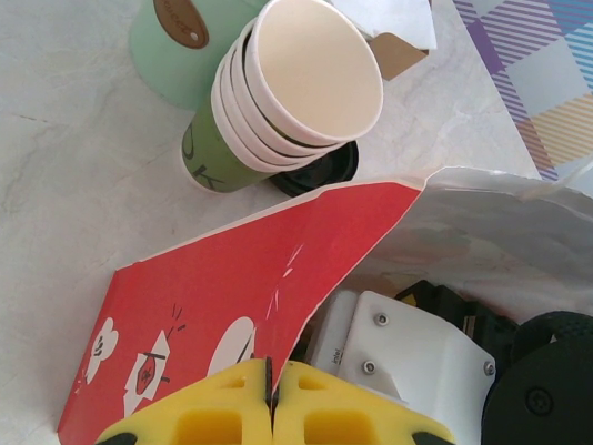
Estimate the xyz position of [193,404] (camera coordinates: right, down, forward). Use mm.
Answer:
(-17, 30, 70)

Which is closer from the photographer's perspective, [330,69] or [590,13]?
[330,69]

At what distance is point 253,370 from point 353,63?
0.755 ft

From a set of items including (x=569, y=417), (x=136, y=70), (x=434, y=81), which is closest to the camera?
(x=569, y=417)

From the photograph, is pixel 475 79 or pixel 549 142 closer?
pixel 475 79

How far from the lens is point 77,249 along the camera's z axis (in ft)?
0.966

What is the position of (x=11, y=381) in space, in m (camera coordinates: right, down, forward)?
(-0.176, 0.098, 0.258)

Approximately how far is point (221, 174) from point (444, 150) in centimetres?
34.1

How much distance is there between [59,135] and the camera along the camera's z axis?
0.995ft

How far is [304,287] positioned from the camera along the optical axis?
0.094 meters

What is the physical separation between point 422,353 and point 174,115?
0.923 feet

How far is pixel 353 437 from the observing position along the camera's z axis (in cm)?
7.3

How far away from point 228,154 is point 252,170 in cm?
1.9

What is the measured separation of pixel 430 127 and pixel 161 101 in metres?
0.334

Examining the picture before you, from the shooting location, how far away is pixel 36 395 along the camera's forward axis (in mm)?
263

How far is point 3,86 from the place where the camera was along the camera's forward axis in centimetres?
28.9

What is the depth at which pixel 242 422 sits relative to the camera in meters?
0.068

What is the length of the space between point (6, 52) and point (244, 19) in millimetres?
179

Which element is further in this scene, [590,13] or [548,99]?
[548,99]

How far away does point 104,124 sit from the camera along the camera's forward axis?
12.73 inches

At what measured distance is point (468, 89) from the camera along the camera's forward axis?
60.6cm

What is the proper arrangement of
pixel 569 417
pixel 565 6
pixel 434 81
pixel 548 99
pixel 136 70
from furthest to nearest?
pixel 548 99, pixel 565 6, pixel 434 81, pixel 136 70, pixel 569 417

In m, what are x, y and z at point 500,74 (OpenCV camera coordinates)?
(0.325, -0.236, 0.712)
